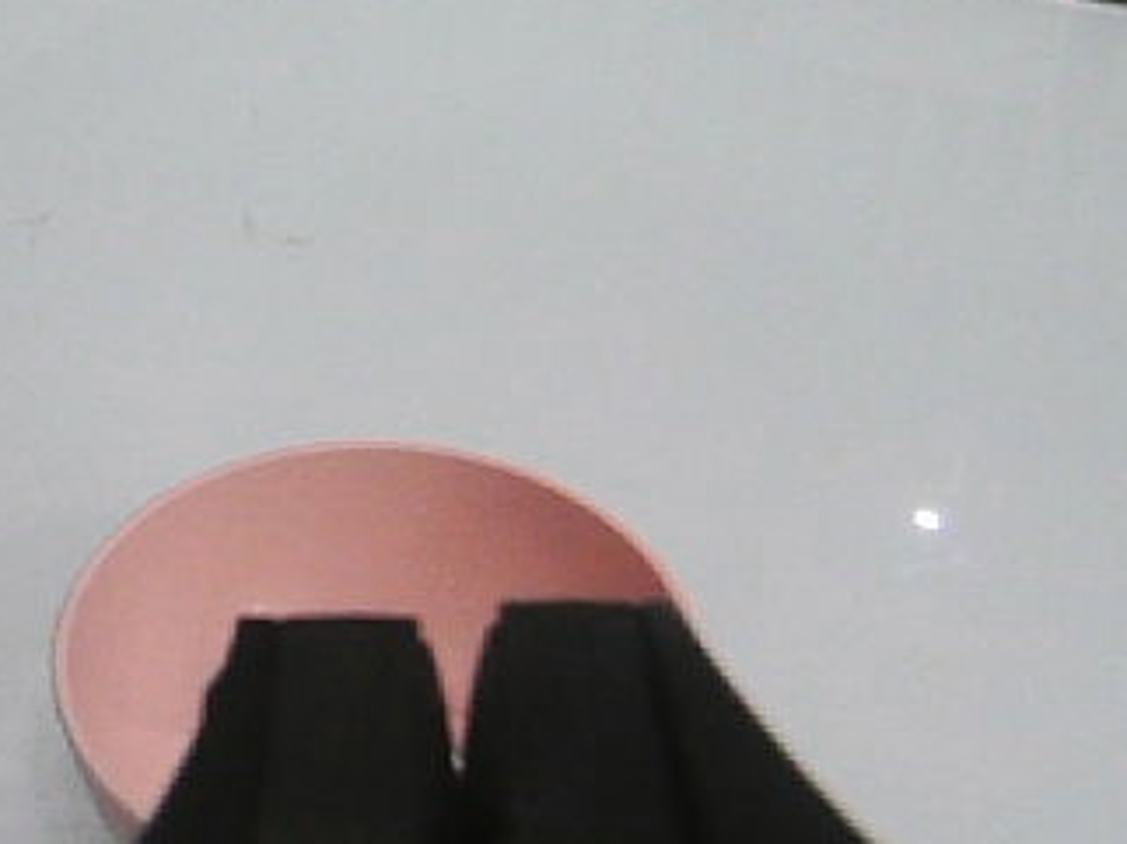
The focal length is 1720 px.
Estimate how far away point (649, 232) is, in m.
0.644
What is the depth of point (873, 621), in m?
0.465
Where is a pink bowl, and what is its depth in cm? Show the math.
Location: (439, 537)
Endpoints: (55, 686), (609, 521)
Apparent span = √((609 − 55)² + (686 − 521)²) = 578 px
Real span ≈ 13.7 cm
Depth = focal length × real span ÷ apparent span = 1720 × 13.7 ÷ 578 = 40.8 cm
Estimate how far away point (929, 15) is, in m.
0.846
